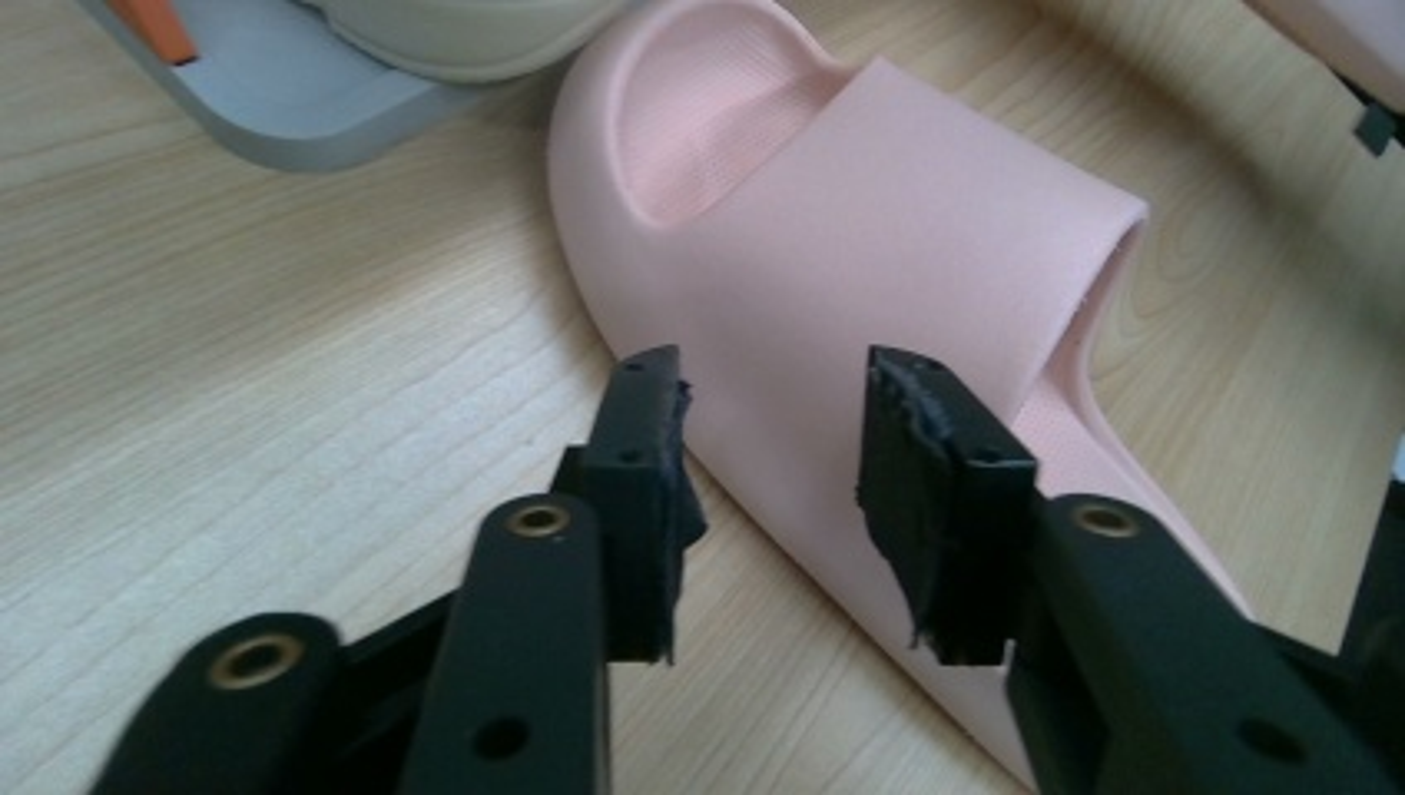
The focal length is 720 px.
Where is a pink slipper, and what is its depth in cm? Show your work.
Position in the image: (806, 220)
Endpoints: (735, 495), (1065, 165)
Span in pixels = √((1065 - 735)² + (495 - 165)²) = 467 px
True span ≈ 10.3 cm
Distance from the camera = focal length × true span / span in pixels = 720 × 10.3 / 467 = 15.9 cm
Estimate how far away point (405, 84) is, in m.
0.177
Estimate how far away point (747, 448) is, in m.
0.163
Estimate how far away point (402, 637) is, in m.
0.069
